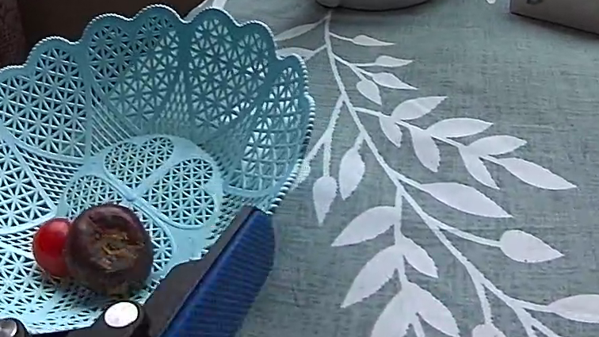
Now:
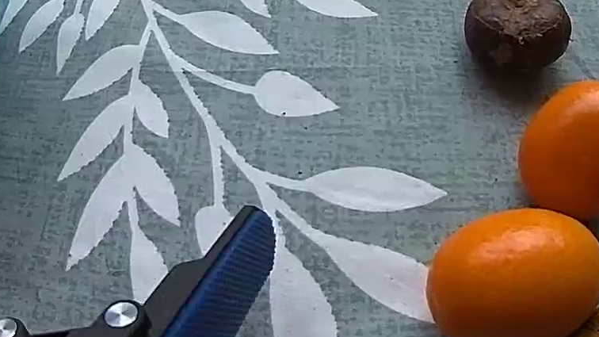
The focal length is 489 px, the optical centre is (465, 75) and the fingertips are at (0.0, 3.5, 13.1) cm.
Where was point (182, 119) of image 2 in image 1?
[447, 264]
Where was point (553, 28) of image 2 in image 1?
out of view
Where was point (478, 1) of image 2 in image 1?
out of view
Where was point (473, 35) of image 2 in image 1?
out of view
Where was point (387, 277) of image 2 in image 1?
out of view
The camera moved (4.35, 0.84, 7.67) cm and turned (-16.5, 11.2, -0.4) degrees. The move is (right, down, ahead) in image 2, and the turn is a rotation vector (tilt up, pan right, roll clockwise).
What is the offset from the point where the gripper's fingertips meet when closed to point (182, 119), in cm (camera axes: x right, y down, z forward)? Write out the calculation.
Same point in image 1: (447, 264)
Lens distortion: too large to triangulate
Estimated depth ~ 14.2 cm
Right of the camera ~ -9.4 cm
Down from the camera ~ 1.5 cm
From the fingertips = (right, down, depth) - fingertips = (-9.4, 1.5, 14.2) - (0.0, 3.5, 13.1) = (-9.4, -2.0, 1.1) cm
Between the fingers? no
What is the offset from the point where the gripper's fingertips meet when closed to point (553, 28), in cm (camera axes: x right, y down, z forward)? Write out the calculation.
Same point in image 1: out of view, so can't triangulate
Estimated depth ~ 17.2 cm
Right of the camera = (x - centre x) * depth / focal length = (553 - 465) * 17.2 / 489 = 3.1 cm
Down from the camera = (y - centre y) * depth / focal length = (28 - 75) * 17.2 / 489 = -1.7 cm
From the fingertips = (right, down, depth) - fingertips = (3.1, -1.7, 17.2) - (0.0, 3.5, 13.1) = (3.1, -5.2, 4.1) cm
Between the fingers? no
